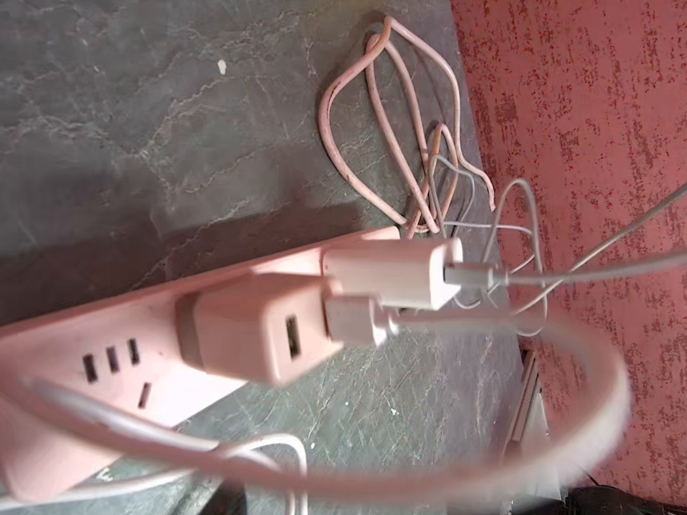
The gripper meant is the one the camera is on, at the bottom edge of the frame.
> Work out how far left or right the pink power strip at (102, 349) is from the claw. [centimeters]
Should be 7.3 centimeters to the left.
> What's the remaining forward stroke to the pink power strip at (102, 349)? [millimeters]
33 millimeters or so.
